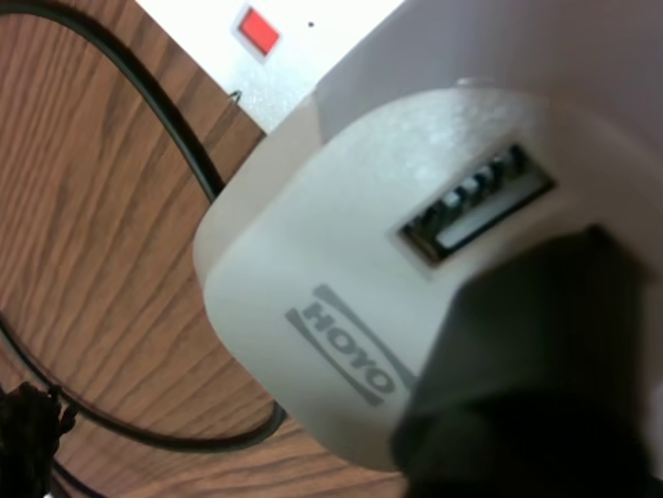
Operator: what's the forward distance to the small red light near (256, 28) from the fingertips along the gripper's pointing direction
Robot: Around 0.012m to go.
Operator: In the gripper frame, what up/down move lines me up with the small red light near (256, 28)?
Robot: Shift 0.073m up.
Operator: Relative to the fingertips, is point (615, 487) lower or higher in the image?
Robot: Point (615, 487) is lower in the image.
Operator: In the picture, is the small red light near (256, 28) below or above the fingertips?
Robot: The small red light near (256, 28) appears above the fingertips in the picture.
